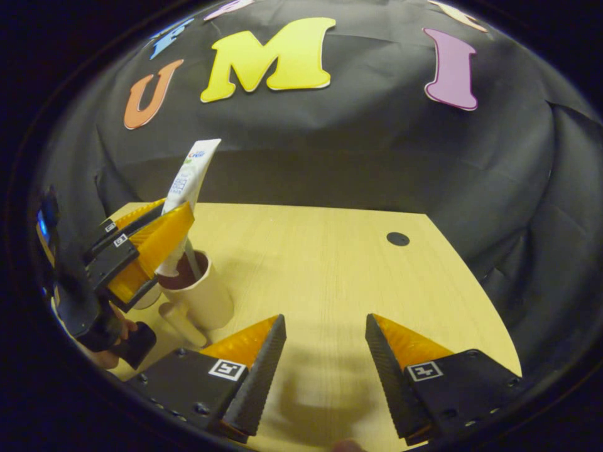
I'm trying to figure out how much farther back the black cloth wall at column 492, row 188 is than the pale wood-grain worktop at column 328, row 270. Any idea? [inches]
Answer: 3.1
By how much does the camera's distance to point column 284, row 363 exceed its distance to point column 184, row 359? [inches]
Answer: 4.2
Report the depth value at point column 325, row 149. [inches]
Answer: 16.6
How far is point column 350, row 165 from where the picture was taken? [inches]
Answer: 17.2
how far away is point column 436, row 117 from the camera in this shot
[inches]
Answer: 12.7
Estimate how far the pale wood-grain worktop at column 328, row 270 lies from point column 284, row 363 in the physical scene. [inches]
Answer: 6.8
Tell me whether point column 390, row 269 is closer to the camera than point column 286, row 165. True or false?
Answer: True.
